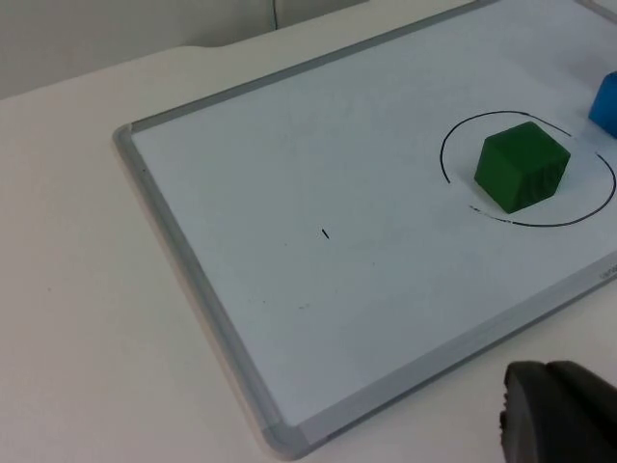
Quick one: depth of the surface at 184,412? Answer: 410 mm
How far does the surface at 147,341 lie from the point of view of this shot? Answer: 448 mm
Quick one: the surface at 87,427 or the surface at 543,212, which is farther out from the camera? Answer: the surface at 543,212
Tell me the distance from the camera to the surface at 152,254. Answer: 506 mm
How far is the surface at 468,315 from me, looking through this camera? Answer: 448 mm
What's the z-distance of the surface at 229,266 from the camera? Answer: 490 mm
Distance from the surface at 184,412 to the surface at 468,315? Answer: 218 mm
